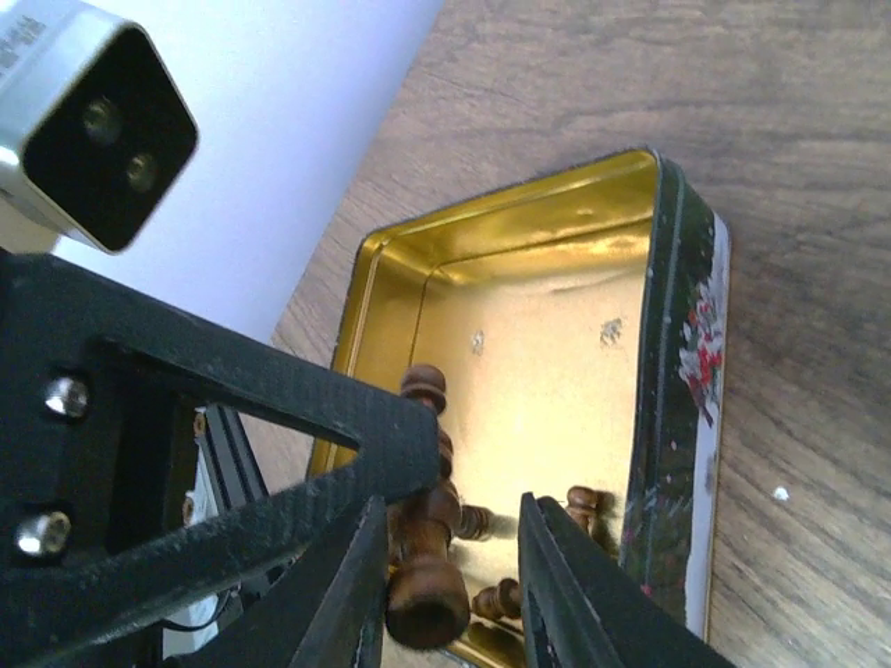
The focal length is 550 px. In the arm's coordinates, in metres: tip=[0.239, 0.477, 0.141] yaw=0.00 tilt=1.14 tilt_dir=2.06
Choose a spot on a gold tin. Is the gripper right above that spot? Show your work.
Gold tin: pixel (564, 295)
Where the gripper would land: (730, 571)
Error right in the picture ≈ -0.042 m
Error up in the picture ≈ 0.117 m
Picture right, in the arm's axes = (cos(yaw), sin(yaw)) = (cos(0.00), sin(0.00)) = (1.000, 0.000)
Picture up, in the arm's axes = (-sin(yaw), cos(yaw)) = (0.000, 1.000)
Move = error right × picture right + error up × picture up = -0.042 × (1.000, 0.000) + 0.117 × (0.000, 1.000) = (-0.042, 0.117) m
New position = tip + move = (0.239, 0.477) + (-0.042, 0.117) = (0.197, 0.594) m
Length of the move = √((-0.042)² + 0.117²) = 0.124 m
Lined up (within 0.02 m)? 0.124 ≥ 0.02, so no
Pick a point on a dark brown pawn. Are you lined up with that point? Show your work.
Dark brown pawn: pixel (422, 383)
Where the gripper would land: (730, 571)
Error right in the picture ≈ -0.013 m
Error up in the picture ≈ 0.034 m
Picture right, in the arm's axes = (cos(yaw), sin(yaw)) = (cos(0.00), sin(0.00)) = (1.000, 0.000)
Picture up, in the arm's axes = (-sin(yaw), cos(yaw)) = (0.000, 1.000)
Move = error right × picture right + error up × picture up = -0.013 × (1.000, 0.000) + 0.034 × (0.000, 1.000) = (-0.013, 0.034) m
New position = tip + move = (0.239, 0.477) + (-0.013, 0.034) = (0.226, 0.511) m
Length of the move = √((-0.013)² + 0.034²) = 0.036 m
Lined up (within 0.02 m)? 0.036 ≥ 0.02, so no
